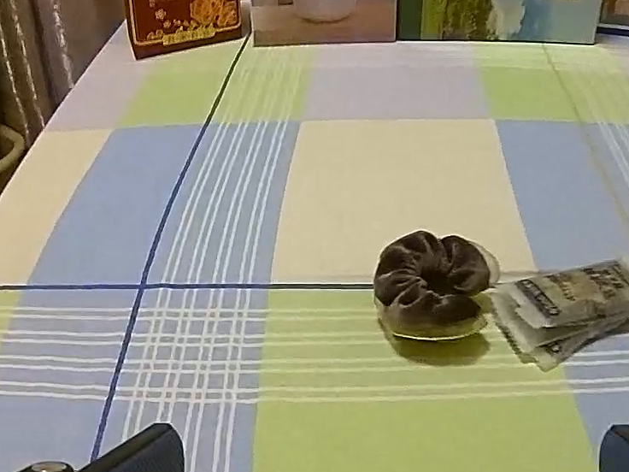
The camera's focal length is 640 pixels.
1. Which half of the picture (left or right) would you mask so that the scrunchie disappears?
Right
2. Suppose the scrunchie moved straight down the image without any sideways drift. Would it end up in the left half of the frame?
No
